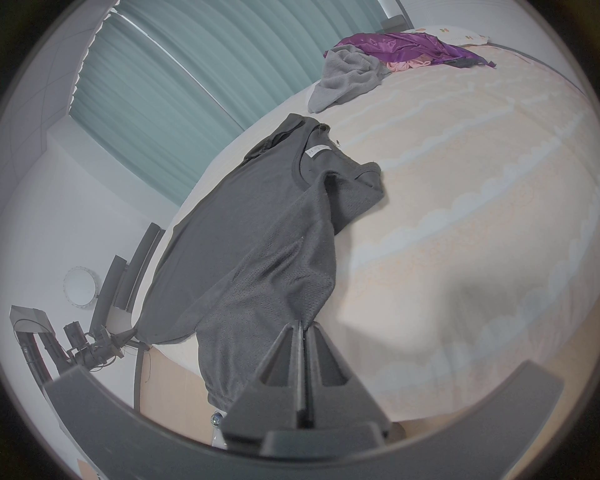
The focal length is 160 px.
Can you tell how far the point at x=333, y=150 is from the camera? Approximately 18.5 cm
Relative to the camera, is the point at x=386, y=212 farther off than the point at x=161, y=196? No
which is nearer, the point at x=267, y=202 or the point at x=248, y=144 The point at x=267, y=202
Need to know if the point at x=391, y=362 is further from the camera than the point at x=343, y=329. No
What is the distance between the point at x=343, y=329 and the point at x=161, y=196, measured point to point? Approximately 286.6 cm
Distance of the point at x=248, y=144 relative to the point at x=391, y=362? Approximately 71.7 cm
